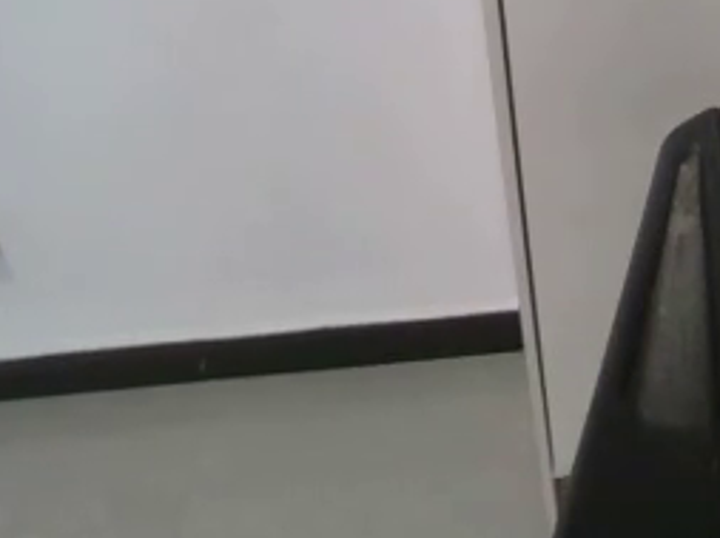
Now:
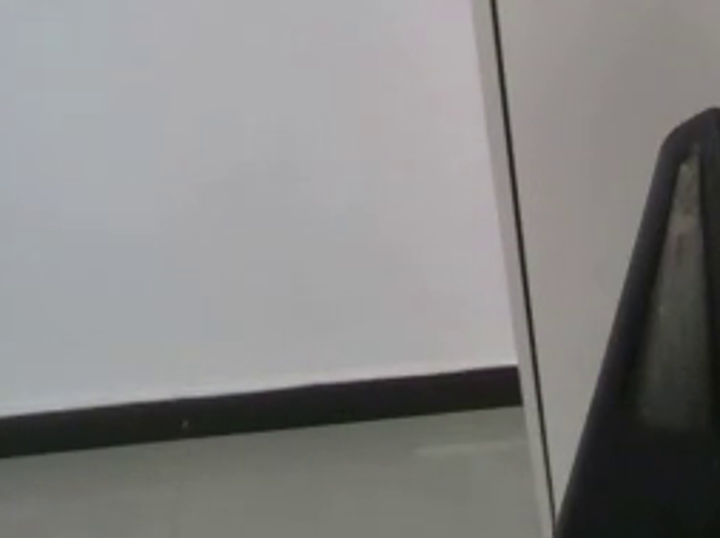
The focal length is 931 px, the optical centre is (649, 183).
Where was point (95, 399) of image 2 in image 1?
[119, 340]
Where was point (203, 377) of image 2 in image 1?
[221, 318]
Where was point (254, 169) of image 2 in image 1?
[272, 114]
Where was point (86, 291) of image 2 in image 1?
[114, 233]
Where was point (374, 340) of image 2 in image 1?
[381, 283]
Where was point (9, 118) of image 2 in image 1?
[47, 63]
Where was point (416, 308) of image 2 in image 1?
[422, 252]
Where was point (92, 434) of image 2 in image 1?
[116, 374]
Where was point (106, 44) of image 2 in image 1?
out of view
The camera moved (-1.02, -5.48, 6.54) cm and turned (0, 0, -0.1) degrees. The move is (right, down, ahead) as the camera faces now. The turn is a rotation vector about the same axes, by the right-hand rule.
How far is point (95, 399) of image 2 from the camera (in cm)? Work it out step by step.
Match in image 1: (119, 340)
Lens distortion: small
With the camera's turn undone = (119, 340) rotated by (0, 0, 0.1) degrees = (119, 339)
Shift in y = 339 - 399 = -60 px
Pixels from centre = 339 - 183 = 156 px
Depth = (focal length × move down - pixels from centre × move ahead) / shift = (931 × (-5.48) - 156 × 6.54) / (-60) = (-5101.88 - 1020.24) / (-60) = -6122.12 / (-60) = 102.0 cm
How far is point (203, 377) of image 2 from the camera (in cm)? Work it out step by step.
Match in image 1: (221, 318)
Lens distortion: small
With the camera's turn undone = (221, 318) rotated by (0, 0, 0.1) degrees = (221, 317)
Shift in y = 317 - 377 = -60 px
Pixels from centre = 317 - 183 = 134 px
Depth = (focal length × move down - pixels from centre × move ahead) / shift = (931 × (-5.48) - 134 × 6.54) / (-60) = (-5101.88 - 876.36) / (-60) = -5978.24 / (-60) = 99.6 cm
